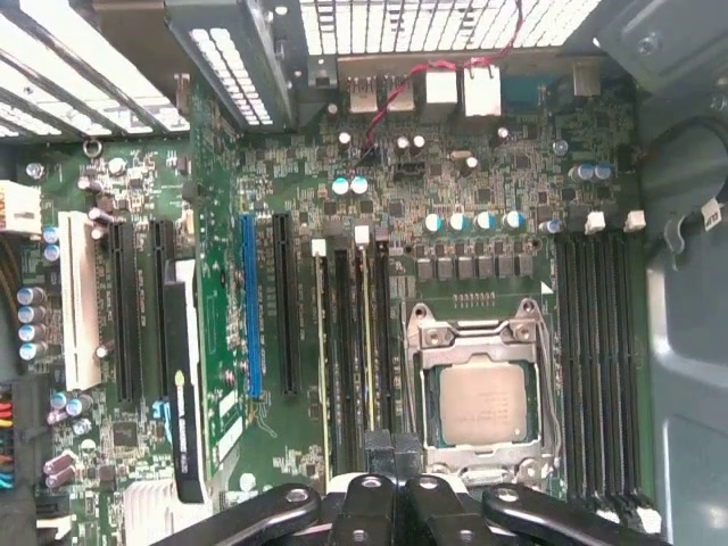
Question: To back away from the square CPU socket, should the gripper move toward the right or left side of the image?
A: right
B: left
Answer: B: left

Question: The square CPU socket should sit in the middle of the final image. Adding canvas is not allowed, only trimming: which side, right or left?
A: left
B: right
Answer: A: left

